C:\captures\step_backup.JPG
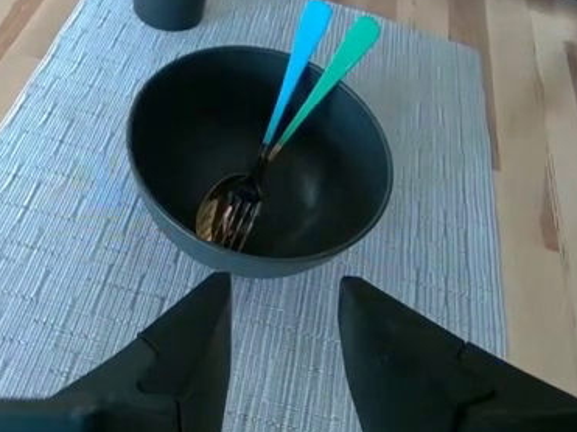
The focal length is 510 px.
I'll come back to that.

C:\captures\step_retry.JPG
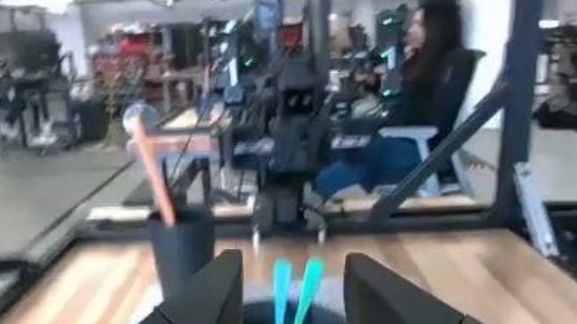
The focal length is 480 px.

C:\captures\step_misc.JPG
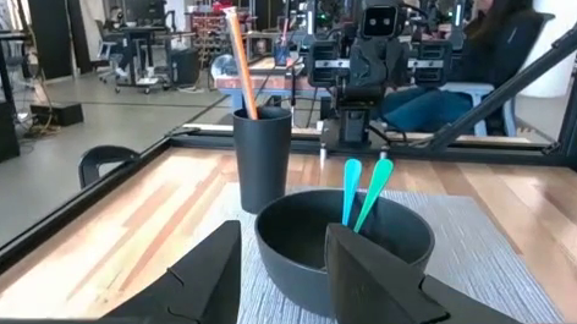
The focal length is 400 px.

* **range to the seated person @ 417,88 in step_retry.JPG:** 2.208 m
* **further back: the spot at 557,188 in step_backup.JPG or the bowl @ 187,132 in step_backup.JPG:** The spot at 557,188 in step_backup.JPG
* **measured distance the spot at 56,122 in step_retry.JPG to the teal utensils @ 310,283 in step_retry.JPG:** 4.857 m
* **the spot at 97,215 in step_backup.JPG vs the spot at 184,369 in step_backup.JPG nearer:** The spot at 184,369 in step_backup.JPG
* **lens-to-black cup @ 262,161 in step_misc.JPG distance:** 0.502 m
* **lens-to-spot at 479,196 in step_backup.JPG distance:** 0.417 m
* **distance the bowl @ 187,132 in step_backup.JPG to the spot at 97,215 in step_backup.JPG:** 0.080 m
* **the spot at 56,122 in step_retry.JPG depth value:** 4.664 m
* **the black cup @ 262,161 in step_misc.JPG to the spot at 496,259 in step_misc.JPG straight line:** 0.288 m
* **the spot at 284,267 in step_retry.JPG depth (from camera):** 0.473 m
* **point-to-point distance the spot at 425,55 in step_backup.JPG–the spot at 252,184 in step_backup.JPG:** 0.263 m
